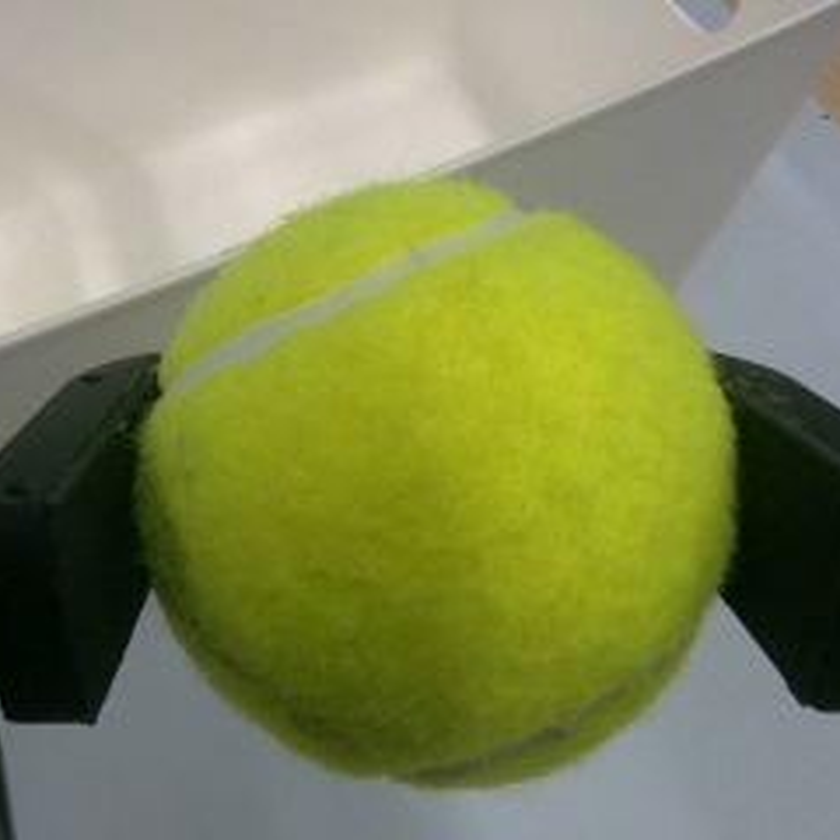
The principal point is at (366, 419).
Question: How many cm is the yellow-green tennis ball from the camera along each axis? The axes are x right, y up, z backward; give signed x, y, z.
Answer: (0.6, -0.2, -6.9)

